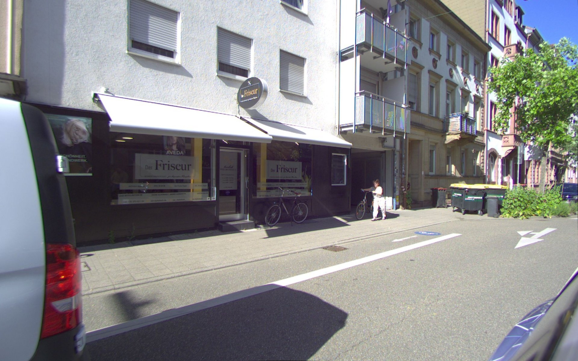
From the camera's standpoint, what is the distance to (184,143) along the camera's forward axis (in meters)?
7.95

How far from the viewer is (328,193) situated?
11.3 meters

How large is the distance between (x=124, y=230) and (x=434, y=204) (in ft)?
50.1

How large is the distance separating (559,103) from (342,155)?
10.6 m

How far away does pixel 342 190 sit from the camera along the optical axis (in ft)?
38.8

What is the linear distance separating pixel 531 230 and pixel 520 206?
4.45 meters

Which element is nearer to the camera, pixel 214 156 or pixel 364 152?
pixel 214 156

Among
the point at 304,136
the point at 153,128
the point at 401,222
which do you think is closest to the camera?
the point at 153,128

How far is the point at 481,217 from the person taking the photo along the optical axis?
1266cm

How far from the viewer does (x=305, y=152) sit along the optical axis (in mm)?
10767

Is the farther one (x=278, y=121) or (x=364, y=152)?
(x=364, y=152)

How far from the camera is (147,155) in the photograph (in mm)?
7152

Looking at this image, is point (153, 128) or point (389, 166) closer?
point (153, 128)

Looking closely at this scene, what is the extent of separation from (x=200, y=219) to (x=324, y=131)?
5.02 metres

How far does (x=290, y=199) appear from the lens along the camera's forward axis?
9908mm

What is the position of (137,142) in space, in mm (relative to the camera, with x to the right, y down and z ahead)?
(-7175, -1609, 14526)

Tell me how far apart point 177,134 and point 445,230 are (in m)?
8.29

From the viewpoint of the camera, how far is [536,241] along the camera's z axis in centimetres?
743

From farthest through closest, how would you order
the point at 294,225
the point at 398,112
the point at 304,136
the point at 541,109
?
1. the point at 541,109
2. the point at 398,112
3. the point at 294,225
4. the point at 304,136

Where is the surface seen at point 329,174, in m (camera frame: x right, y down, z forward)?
(1.65, -0.09, 11.22)

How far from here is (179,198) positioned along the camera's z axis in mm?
7718

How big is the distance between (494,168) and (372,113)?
785 inches

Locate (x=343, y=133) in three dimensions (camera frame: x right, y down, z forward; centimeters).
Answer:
(228, -164, 1177)
